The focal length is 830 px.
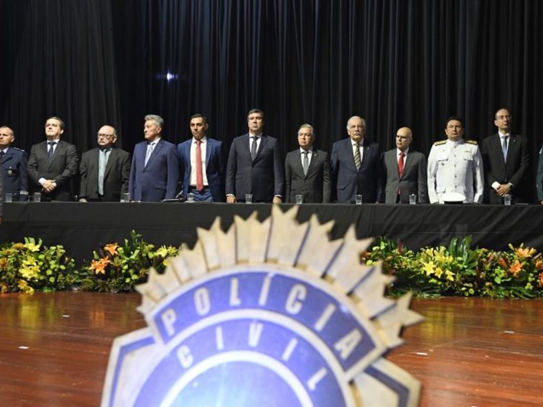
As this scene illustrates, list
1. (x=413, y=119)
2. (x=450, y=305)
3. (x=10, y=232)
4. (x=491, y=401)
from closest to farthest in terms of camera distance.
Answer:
(x=491, y=401) → (x=450, y=305) → (x=10, y=232) → (x=413, y=119)

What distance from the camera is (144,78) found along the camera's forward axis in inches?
348

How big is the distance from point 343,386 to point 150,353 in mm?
255

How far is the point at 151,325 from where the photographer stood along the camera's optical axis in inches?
41.1

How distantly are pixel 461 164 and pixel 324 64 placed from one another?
8.68ft

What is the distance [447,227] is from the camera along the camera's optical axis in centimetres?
549

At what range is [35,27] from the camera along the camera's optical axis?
28.1 feet

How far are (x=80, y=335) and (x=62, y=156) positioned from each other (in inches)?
134

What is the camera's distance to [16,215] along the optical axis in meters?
5.81

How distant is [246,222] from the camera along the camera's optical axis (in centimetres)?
102

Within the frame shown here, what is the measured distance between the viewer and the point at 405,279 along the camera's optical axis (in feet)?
17.2

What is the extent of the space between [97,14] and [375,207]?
4.13m

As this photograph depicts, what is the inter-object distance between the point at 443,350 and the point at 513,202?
3.29m

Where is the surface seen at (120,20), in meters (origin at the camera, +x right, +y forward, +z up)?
(-1.56, 8.55, 1.89)

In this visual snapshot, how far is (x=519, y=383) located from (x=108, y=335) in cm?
187

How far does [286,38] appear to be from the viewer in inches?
336

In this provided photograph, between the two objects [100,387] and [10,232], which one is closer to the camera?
[100,387]

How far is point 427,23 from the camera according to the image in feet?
26.1

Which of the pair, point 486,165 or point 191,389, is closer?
point 191,389

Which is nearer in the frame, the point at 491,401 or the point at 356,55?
the point at 491,401

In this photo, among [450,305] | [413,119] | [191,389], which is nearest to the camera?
[191,389]

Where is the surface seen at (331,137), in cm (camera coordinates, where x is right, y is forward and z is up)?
(60, 834, 67)

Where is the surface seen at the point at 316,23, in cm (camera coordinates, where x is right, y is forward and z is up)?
(45, 839, 183)
